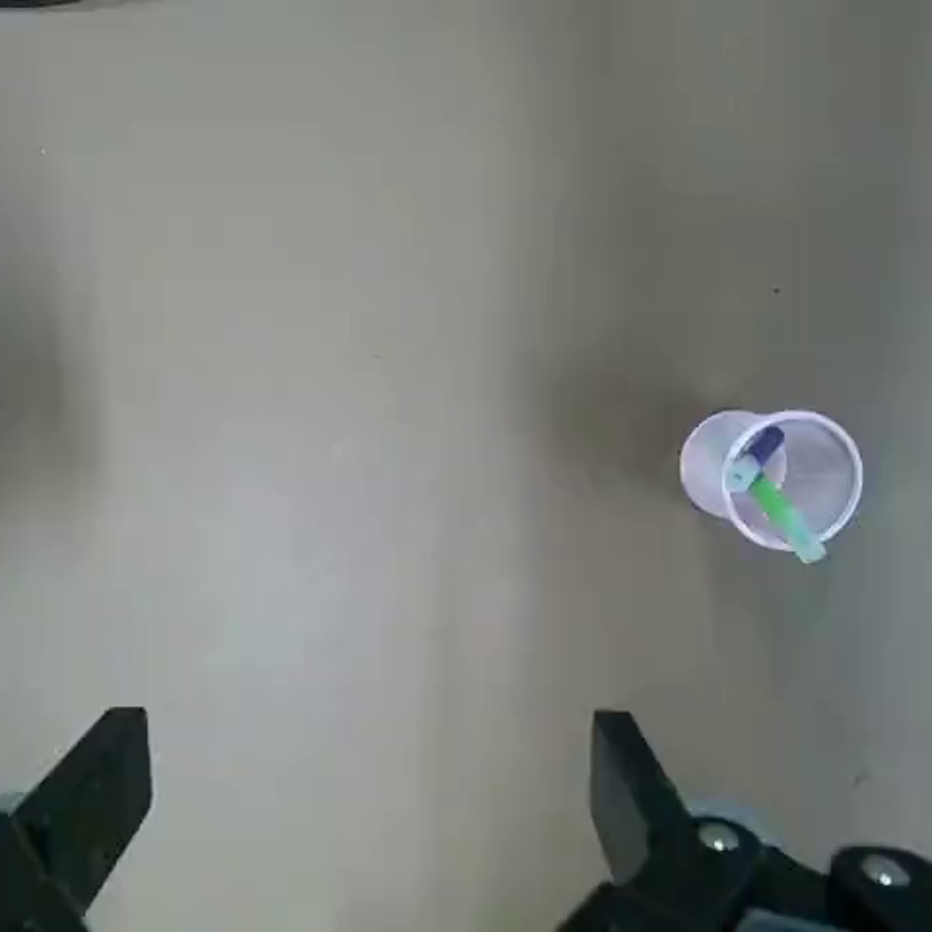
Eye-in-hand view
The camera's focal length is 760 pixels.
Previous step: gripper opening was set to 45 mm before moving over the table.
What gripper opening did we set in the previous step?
The gripper opening was set to 45 mm.

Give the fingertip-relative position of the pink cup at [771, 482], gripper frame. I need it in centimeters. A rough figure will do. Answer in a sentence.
From the current fingertip position, the pink cup at [771, 482] is reached by moving 24 cm right, 0 cm up and 35 cm forward.

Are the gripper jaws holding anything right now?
No, they're empty.

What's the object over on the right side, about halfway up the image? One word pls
Cup

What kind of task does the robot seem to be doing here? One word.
Grasping

